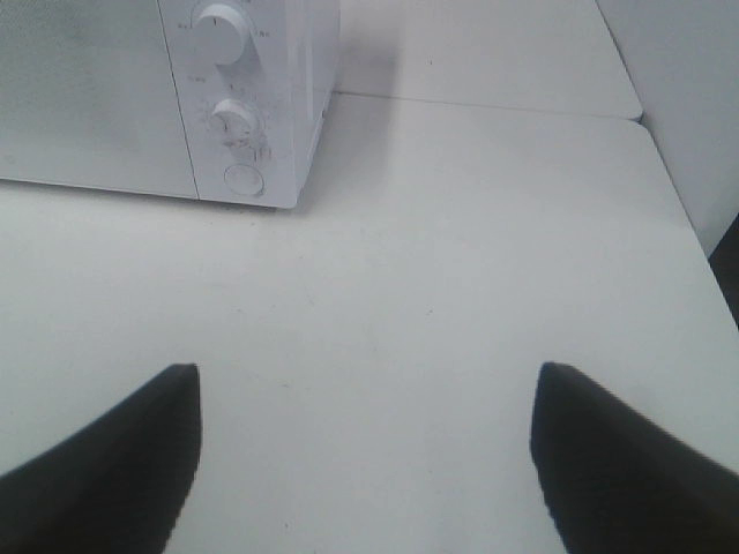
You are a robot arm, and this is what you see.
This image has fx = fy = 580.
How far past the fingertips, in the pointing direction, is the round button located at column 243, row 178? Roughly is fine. 41 cm
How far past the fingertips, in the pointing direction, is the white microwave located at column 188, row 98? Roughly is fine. 38 cm
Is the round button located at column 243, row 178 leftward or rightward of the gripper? Left
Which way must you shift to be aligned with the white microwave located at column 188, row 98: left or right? Left
